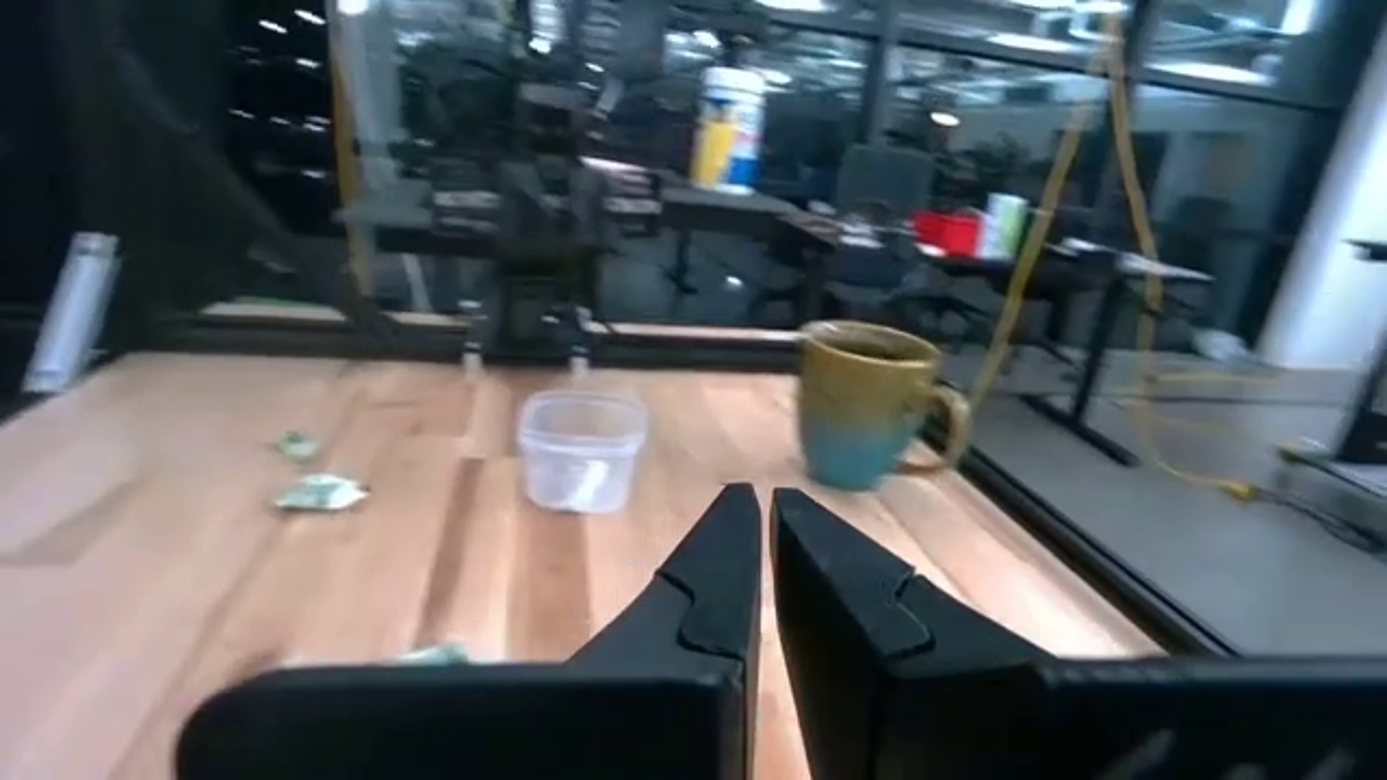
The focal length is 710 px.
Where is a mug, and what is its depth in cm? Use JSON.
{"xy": [870, 369], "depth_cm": 49.0}
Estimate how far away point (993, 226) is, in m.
2.553
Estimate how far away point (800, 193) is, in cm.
366.1
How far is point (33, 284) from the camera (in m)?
0.630
